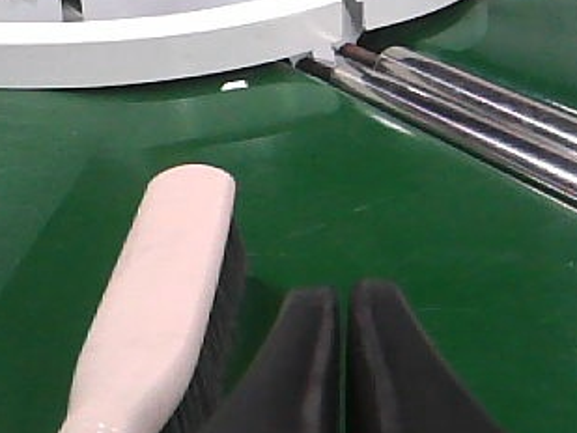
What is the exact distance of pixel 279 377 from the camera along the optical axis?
0.094 m

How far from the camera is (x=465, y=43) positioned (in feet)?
2.233

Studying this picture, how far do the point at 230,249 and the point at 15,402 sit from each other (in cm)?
9.6

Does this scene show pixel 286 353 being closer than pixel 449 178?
Yes

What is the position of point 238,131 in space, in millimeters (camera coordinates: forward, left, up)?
(550, 30, 51)

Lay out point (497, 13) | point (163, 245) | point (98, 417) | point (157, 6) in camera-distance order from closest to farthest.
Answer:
point (98, 417)
point (163, 245)
point (497, 13)
point (157, 6)

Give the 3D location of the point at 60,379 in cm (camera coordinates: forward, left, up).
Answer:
(37.0, 8.7, -6.2)

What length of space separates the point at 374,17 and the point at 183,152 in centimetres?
21.3

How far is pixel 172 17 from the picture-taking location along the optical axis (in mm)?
617

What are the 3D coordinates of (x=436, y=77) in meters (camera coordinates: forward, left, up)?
(0.618, -0.101, 0.095)

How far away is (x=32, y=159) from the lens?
0.528 meters

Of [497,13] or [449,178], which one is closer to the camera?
[449,178]

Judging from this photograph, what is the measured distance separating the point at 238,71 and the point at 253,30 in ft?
0.112

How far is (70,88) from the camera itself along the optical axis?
606 mm

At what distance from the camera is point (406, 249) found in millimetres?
435

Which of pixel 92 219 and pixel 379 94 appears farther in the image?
pixel 379 94

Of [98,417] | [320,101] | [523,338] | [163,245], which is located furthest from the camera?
[320,101]

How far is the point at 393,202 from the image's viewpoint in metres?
0.473

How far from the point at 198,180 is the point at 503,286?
5.54 inches

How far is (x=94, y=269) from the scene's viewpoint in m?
0.433

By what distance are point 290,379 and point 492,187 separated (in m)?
0.404

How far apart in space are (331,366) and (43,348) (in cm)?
30.6

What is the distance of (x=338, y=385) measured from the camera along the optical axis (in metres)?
0.108
